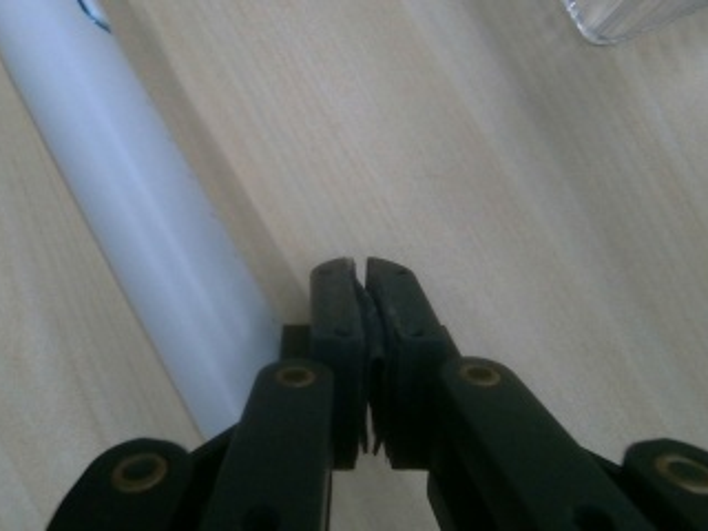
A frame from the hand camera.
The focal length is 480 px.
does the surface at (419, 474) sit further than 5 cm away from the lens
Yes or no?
Yes
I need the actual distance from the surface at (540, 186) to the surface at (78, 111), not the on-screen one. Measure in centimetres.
They're about 11.5 cm apart.
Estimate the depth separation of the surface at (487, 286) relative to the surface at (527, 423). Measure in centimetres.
The surface at (487, 286) is 6.2 cm farther back.
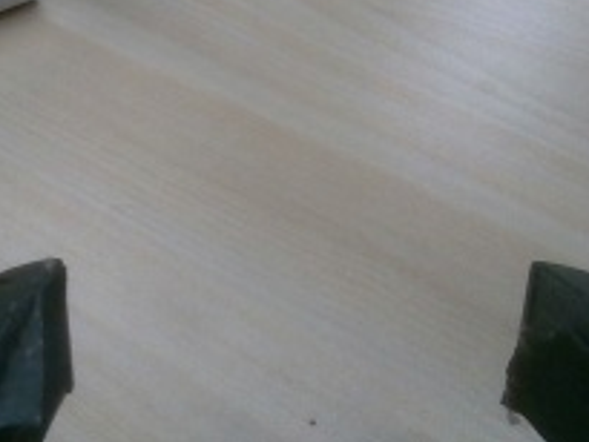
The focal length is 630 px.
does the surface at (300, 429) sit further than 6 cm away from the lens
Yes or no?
Yes
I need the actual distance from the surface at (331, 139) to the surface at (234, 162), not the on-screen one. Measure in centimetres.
They're about 2.8 cm apart.
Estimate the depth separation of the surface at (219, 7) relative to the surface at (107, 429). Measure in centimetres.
The surface at (219, 7) is 8.0 cm farther back.
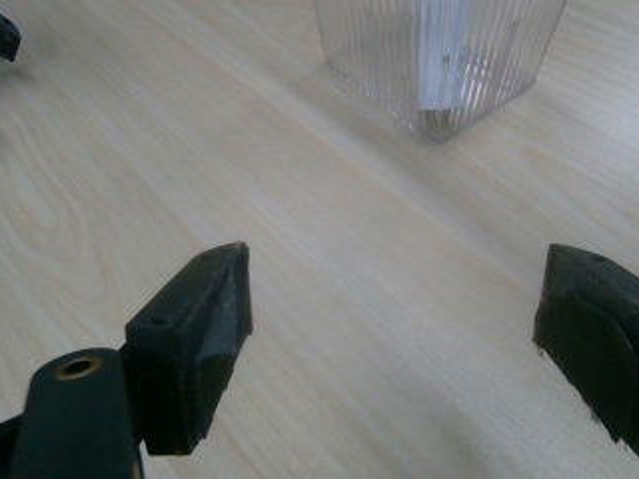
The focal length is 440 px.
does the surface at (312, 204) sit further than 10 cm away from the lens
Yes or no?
Yes
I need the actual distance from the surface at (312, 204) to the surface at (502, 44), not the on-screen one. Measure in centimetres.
They're about 11.2 cm apart.
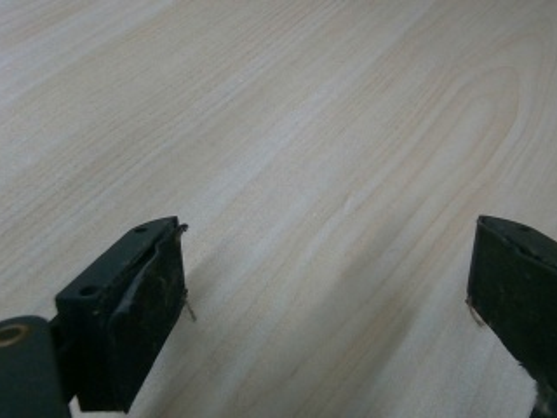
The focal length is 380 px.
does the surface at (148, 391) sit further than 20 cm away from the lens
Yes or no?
No
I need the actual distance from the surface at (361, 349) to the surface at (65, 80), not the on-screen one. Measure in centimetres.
They're about 13.8 cm apart.
